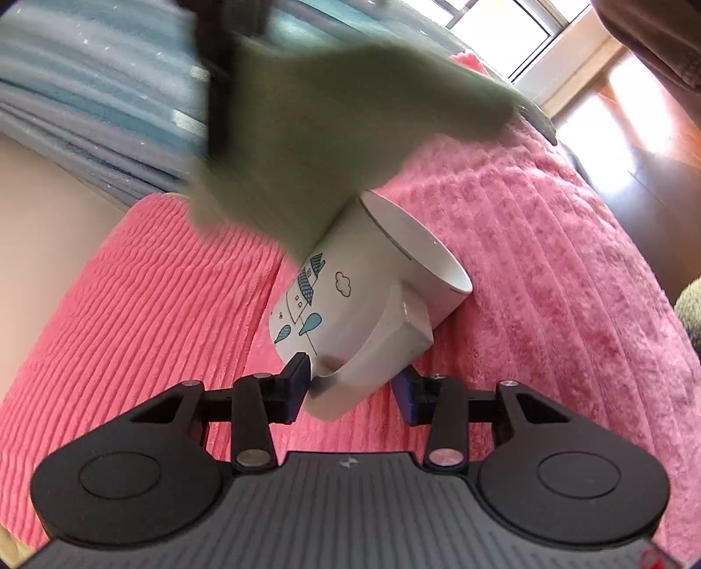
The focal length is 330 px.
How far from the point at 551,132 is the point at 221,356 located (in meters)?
0.94

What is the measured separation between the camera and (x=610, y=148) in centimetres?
62.0

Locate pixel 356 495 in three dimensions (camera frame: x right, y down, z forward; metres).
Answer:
(0.001, 0.038, 0.052)

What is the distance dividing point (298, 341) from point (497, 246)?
0.12m

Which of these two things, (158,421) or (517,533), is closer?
(517,533)

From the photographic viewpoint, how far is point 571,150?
28.03 inches

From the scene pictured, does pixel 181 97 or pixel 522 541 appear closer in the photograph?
pixel 522 541

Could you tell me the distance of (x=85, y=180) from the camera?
2.673 ft

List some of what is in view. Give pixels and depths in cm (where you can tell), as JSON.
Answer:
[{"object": "glossy white ceramic mug", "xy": [351, 302], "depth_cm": 13.4}, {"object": "folded pale blue striped fabric", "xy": [87, 96]}]

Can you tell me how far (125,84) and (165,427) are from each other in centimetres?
101.8

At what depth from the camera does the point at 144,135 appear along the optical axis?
28.91 inches

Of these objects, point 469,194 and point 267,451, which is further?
point 469,194

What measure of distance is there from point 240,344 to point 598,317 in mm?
587

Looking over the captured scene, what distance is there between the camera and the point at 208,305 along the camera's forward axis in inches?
24.15

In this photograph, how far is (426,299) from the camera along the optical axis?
0.13 m

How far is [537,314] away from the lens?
14.0 cm

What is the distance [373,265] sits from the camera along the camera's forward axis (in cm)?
13.0

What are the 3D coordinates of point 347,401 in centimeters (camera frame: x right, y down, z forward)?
(-0.2, 4.5, 12.8)
